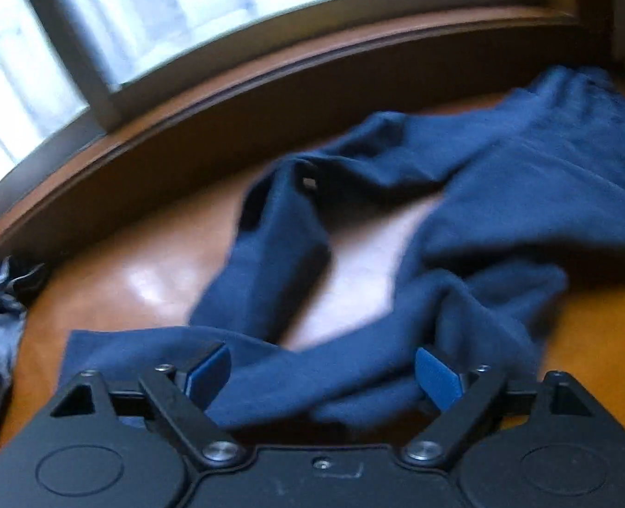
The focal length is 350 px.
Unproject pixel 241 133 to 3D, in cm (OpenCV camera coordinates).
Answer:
(-8.1, -13.7, 36.7)

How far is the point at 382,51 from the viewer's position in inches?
12.84

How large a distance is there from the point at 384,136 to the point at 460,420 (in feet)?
0.967

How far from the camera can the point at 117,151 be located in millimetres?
359

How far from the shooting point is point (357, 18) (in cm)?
38.2

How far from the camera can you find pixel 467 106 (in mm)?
359

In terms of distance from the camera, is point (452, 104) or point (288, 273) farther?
point (452, 104)

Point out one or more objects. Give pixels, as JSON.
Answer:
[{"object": "navy garment", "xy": [476, 210]}, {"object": "window", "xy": [204, 11]}]

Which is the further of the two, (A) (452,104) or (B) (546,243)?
(A) (452,104)

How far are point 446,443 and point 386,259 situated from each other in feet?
0.658

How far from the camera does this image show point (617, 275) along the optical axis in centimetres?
17.3

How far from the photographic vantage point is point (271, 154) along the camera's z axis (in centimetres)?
39.4

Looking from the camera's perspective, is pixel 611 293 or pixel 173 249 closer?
pixel 611 293

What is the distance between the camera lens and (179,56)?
38.3 cm

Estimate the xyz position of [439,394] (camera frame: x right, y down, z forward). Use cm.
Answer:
(4.3, 4.8, 10.5)

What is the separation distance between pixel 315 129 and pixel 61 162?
16.55 inches

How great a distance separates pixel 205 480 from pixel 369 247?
23.1 centimetres

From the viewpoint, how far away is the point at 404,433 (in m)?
0.165
